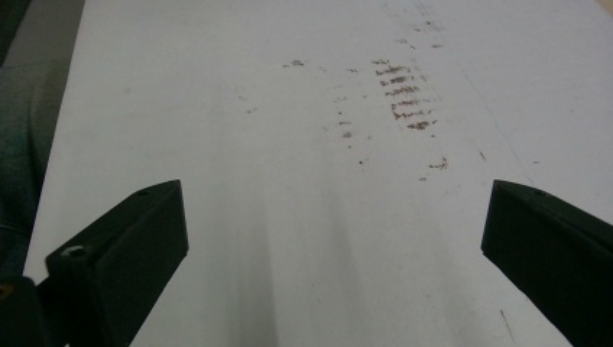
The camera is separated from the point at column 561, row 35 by 300 millimetres.
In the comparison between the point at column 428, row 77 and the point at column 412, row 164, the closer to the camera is the point at column 412, row 164.
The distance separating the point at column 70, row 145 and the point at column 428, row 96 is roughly 249 millimetres.
